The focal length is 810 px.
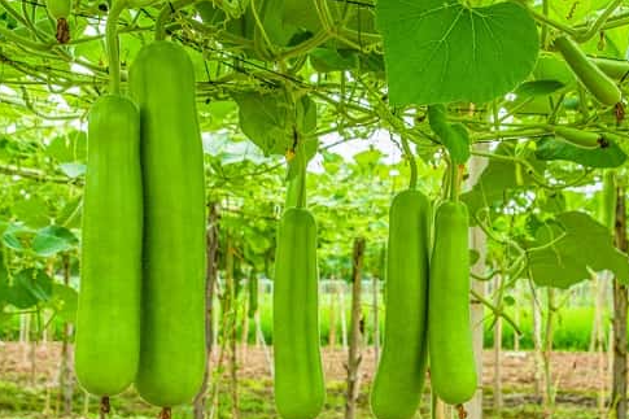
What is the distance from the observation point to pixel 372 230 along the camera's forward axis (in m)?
5.20

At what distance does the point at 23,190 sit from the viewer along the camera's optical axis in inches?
156

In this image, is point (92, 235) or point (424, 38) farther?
point (424, 38)

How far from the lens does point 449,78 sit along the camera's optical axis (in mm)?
784

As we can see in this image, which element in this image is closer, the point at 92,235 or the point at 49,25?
the point at 92,235

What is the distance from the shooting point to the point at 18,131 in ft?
8.74

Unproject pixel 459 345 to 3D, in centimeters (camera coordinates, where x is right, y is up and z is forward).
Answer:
(16, -15, 91)

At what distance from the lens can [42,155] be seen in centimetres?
300

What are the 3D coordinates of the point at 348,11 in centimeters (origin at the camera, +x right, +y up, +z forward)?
(4, 25, 101)

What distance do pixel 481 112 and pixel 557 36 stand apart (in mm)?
454

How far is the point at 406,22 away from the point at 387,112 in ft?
1.51

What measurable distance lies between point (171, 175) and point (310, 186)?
3314mm

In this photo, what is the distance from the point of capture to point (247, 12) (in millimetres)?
1094

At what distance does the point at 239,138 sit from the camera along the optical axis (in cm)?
294

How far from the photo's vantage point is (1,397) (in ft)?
28.2

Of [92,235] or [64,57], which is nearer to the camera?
[92,235]

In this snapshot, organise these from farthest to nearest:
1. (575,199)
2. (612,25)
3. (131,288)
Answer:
1. (575,199)
2. (612,25)
3. (131,288)

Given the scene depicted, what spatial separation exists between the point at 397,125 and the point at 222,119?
3.73ft

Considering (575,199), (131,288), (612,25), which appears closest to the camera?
(131,288)

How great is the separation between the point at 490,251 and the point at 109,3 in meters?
3.93

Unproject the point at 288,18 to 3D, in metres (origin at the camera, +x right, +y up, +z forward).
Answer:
(-0.03, 0.24, 1.03)

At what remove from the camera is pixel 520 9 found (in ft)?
2.51

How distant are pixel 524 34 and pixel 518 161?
92cm
